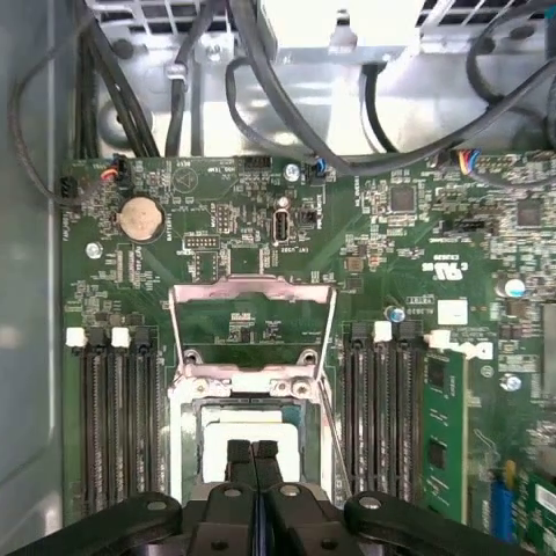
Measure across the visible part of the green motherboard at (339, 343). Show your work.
Physical size ≈ 21.9 cm
Edge pixels: (64, 342), (544, 345)
Size in pixels = √((544 - 64)² + (345 - 342)²) = 480 px
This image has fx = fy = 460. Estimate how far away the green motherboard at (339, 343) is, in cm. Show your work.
Depth = focal length × physical size / size in pixels = 460 × 21.9 / 480 = 21.0 cm
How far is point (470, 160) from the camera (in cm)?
19.3
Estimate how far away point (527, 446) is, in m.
0.210
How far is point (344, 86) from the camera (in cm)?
22.8
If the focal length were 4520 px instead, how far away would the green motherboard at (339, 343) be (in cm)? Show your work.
Depth = focal length × physical size / size in pixels = 4520 × 21.9 / 480 = 206.2 cm
